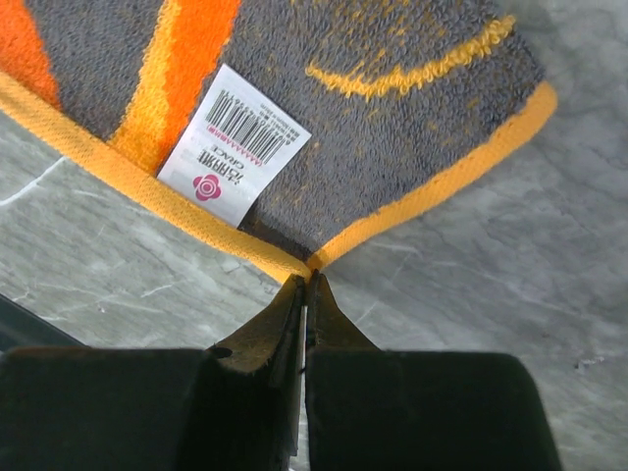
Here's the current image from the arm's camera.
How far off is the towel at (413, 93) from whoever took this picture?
about 4.1 in

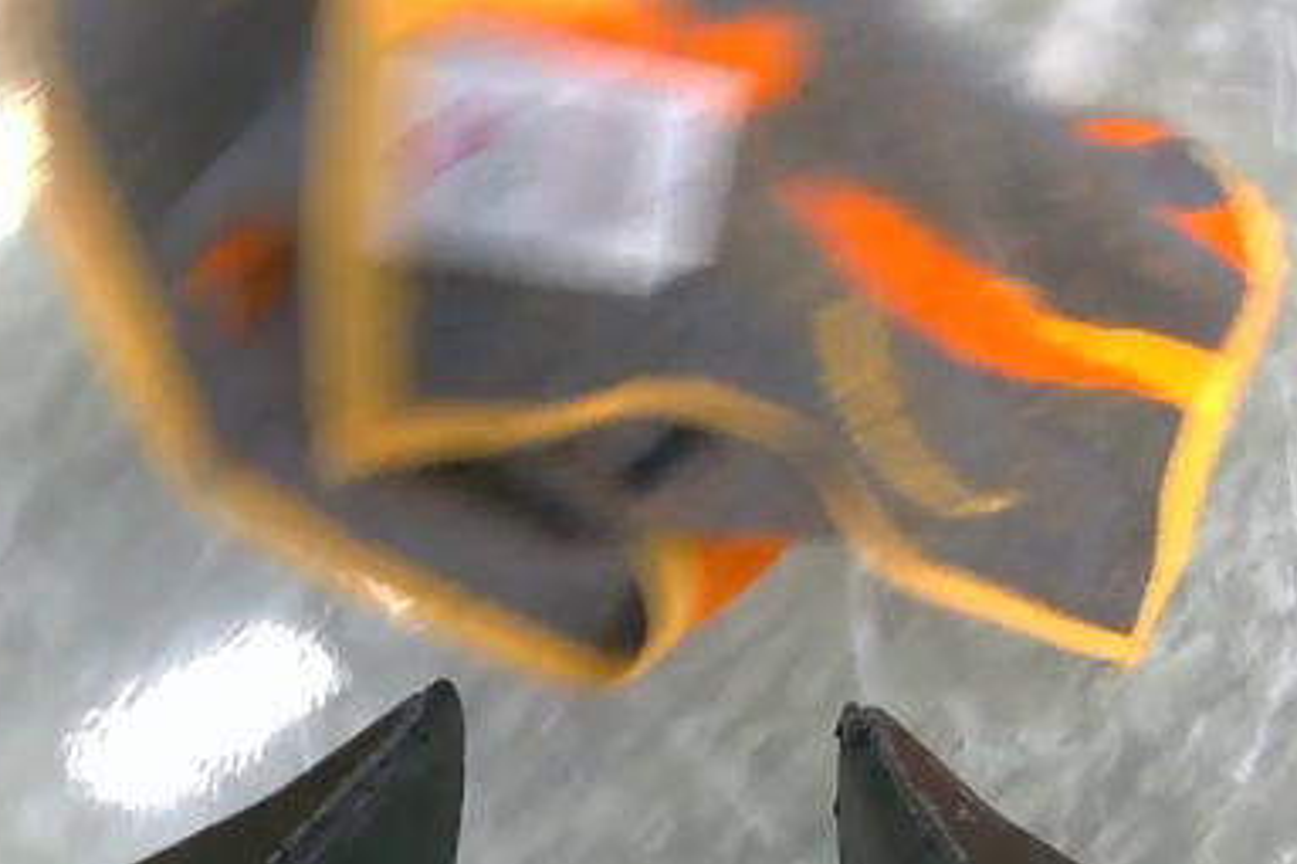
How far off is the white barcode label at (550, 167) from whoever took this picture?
about 7.9 in

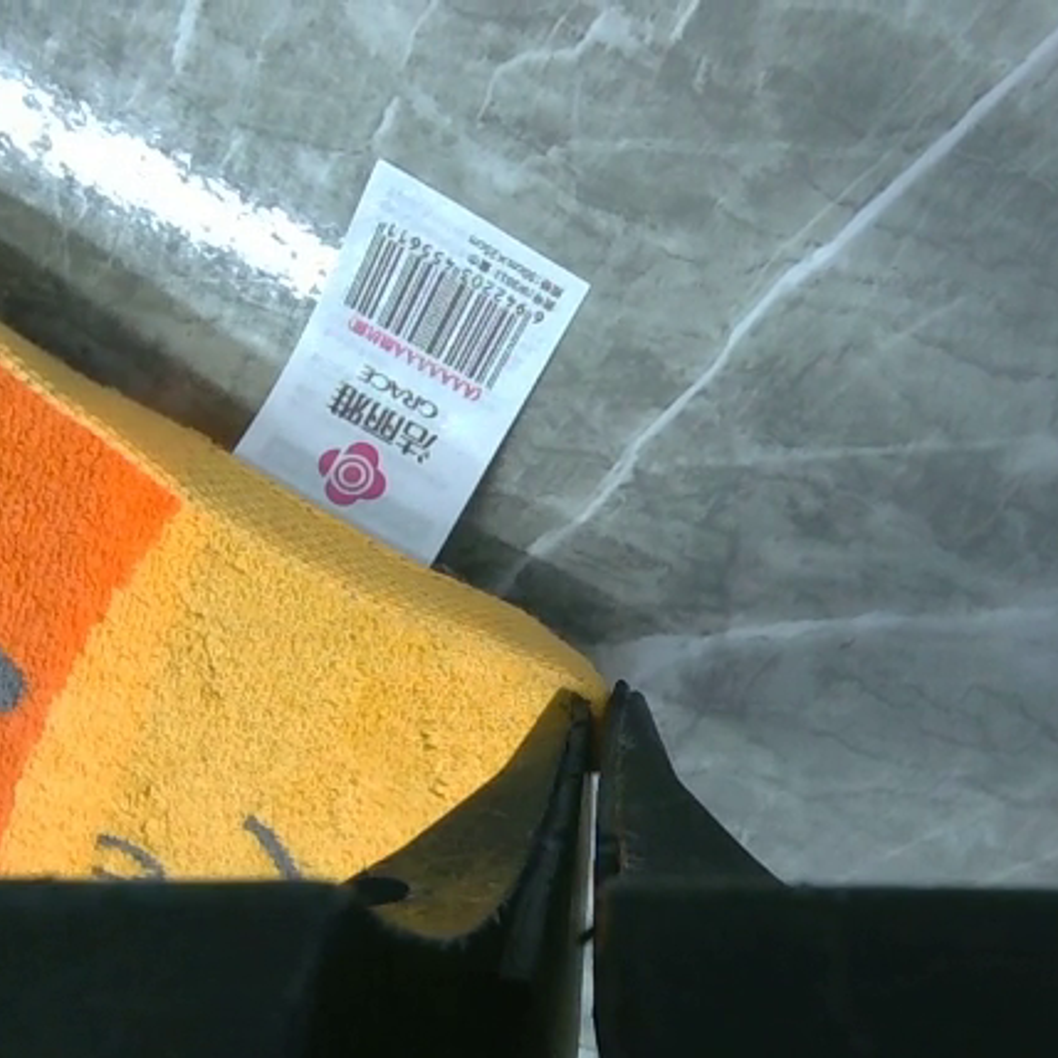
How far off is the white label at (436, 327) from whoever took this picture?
about 5.1 in

